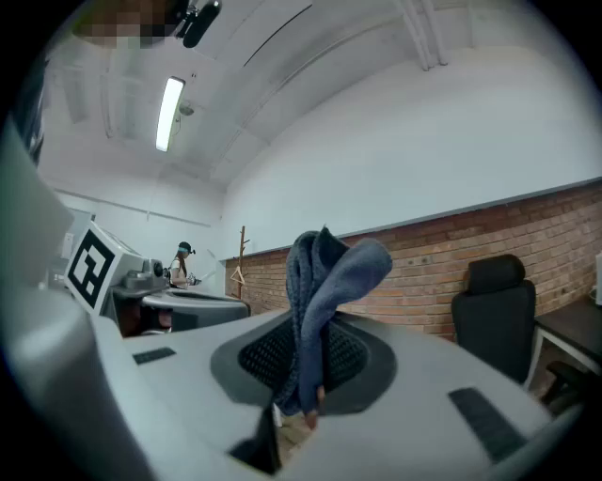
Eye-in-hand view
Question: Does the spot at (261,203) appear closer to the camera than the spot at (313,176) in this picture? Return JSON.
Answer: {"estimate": false}

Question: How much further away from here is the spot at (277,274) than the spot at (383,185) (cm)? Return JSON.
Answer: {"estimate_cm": 75}

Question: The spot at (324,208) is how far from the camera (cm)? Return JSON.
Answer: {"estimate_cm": 108}

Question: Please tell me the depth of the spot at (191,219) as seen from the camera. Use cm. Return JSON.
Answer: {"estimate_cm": 242}

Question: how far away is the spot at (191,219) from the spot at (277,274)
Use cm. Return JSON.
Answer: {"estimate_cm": 233}

